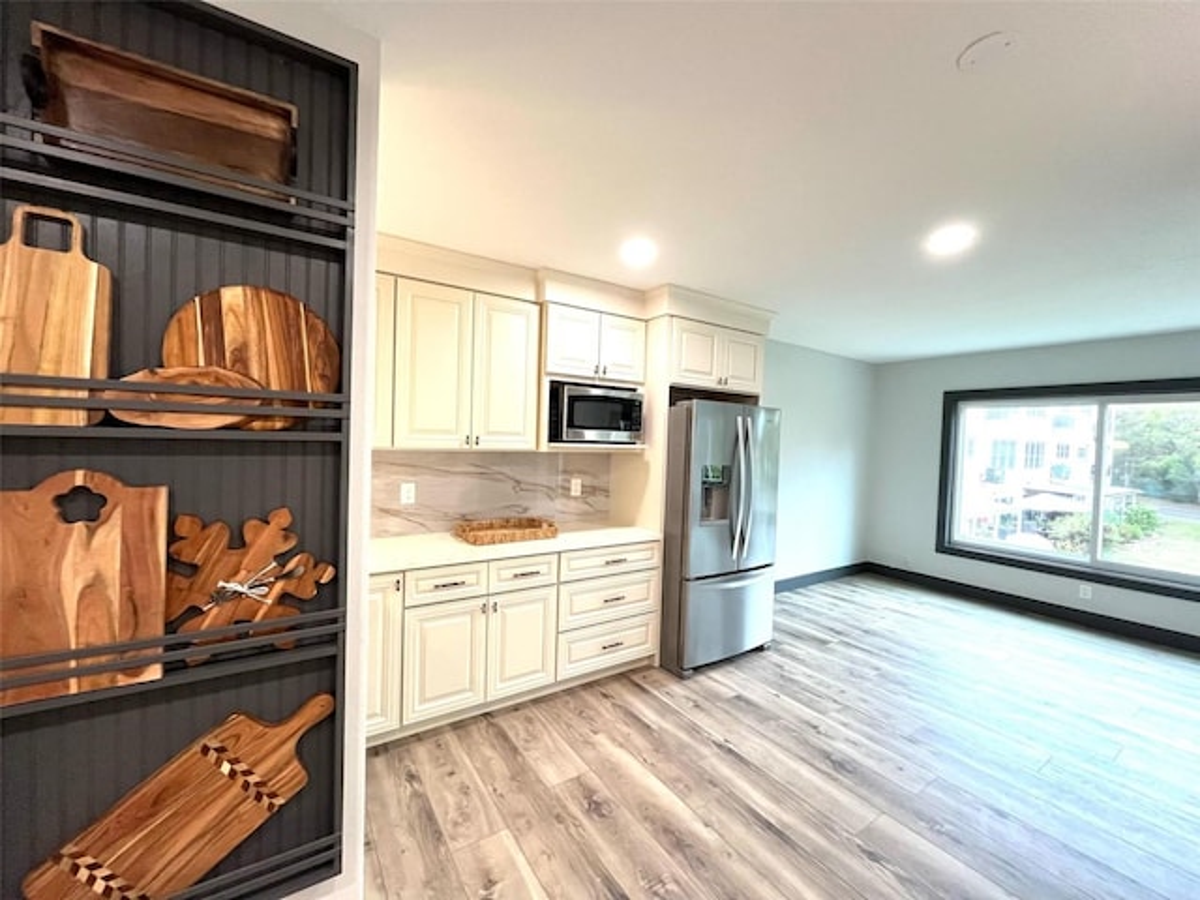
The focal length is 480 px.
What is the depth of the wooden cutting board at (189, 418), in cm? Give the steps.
Edge pixels: (108, 399), (256, 399)
Real size ≈ 33.8 cm
Size in the image = 256 − 108 = 148 px
Distance from the camera = focal length × real size ÷ size in the image = 480 × 33.8 ÷ 148 = 109.6 cm
